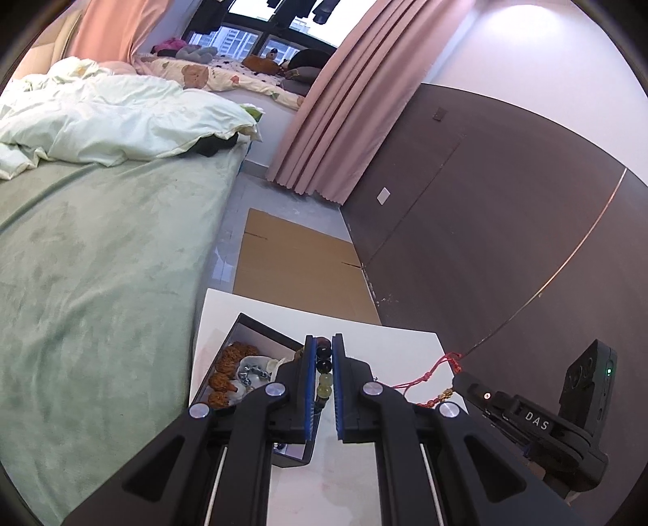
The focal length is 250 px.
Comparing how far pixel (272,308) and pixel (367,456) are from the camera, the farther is pixel (272,308).
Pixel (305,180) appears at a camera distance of 159.2 cm.
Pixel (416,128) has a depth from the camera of 123.7 cm.
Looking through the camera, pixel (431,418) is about 6.2 cm away.
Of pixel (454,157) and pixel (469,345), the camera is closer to pixel (469,345).
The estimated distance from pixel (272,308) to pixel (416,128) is 144.6 cm.
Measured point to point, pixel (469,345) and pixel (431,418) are 84.3 cm apart.
